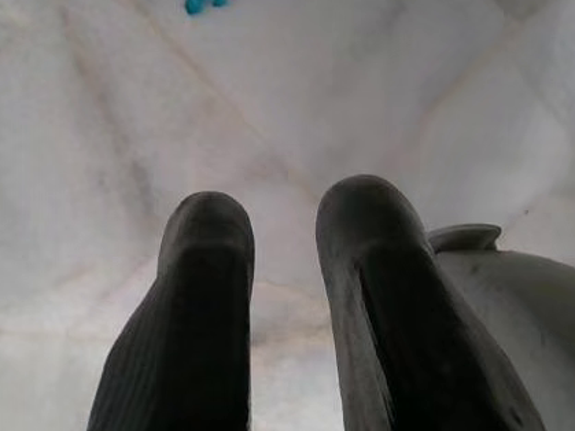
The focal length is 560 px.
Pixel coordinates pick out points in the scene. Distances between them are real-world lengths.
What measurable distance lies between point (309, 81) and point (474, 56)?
17.8cm

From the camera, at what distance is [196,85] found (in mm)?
614

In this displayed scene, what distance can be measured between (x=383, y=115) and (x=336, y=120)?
51 mm

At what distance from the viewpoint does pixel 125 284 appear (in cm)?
64.4

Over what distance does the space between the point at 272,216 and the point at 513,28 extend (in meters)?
0.330

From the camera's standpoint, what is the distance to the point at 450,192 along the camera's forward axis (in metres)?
0.618

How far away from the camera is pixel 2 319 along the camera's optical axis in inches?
25.87

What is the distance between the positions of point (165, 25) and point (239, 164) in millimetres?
178

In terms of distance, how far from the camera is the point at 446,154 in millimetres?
614

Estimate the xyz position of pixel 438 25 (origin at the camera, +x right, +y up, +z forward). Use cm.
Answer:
(16.2, 20.5, 59.9)

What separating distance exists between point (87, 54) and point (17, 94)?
0.098m

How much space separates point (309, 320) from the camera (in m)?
0.638

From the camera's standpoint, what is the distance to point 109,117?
62.4 centimetres

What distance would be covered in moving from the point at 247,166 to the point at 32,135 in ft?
0.851

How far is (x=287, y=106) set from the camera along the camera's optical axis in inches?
24.12

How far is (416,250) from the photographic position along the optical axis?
7.5 centimetres

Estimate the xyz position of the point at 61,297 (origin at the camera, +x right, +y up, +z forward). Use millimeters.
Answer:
(-271, -98, 650)

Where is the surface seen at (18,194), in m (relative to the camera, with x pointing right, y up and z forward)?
(-0.321, 0.025, 0.639)
